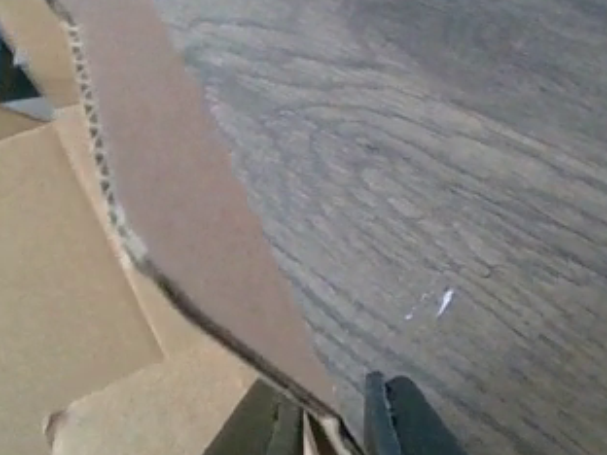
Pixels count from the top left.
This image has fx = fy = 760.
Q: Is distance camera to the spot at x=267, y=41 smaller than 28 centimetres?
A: No
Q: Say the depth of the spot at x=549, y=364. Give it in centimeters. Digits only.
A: 27.8
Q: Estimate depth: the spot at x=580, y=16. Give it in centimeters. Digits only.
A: 32.8
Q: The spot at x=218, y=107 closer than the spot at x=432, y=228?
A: No
